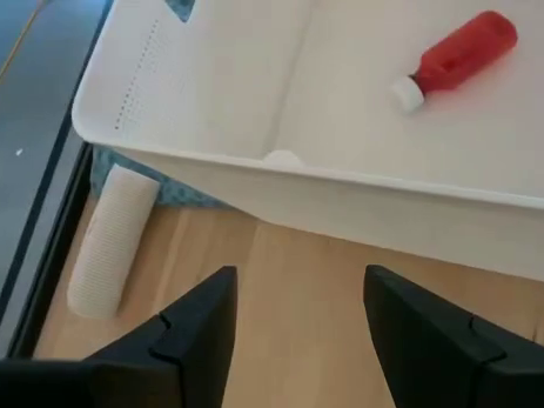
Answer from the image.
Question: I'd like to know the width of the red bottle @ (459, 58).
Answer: 39 mm.

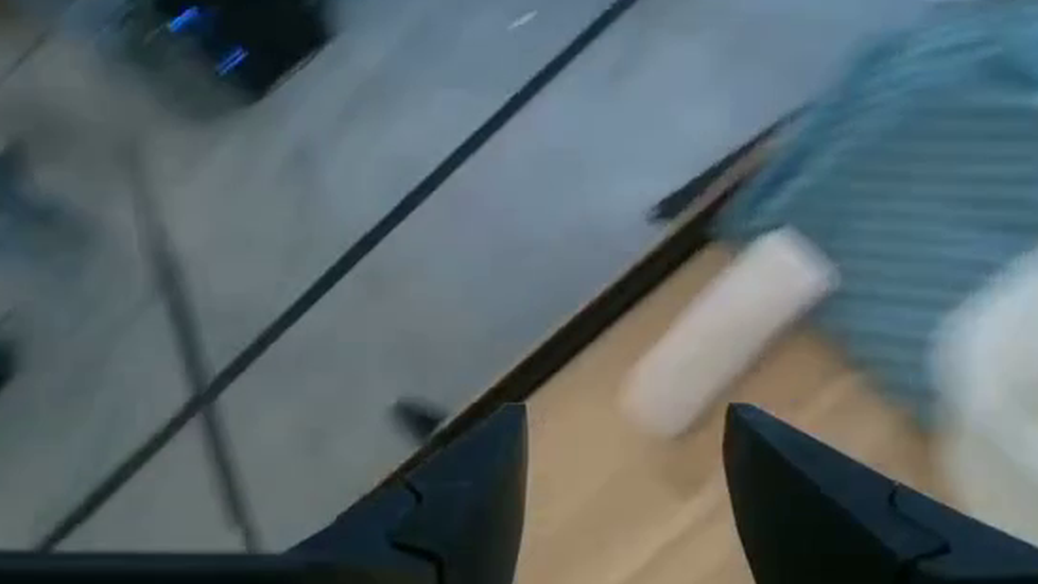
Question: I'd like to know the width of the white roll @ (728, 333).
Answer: 64 mm.

